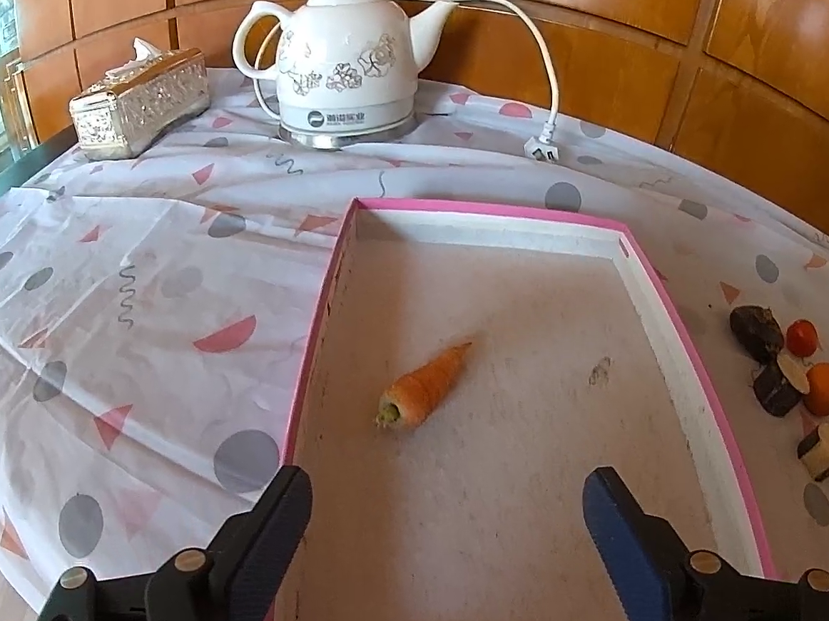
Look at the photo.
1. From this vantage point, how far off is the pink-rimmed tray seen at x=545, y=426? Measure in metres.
roughly 0.199 metres
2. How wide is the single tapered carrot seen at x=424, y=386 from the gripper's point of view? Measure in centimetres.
roughly 1.9 centimetres
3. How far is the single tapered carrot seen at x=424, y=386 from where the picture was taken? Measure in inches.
roughly 7.2 inches
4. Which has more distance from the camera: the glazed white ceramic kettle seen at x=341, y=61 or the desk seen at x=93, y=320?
the glazed white ceramic kettle
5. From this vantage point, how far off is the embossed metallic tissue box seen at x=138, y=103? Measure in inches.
roughly 14.1 inches
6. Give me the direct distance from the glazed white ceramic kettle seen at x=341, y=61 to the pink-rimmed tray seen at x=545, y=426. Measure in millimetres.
roughly 353 millimetres
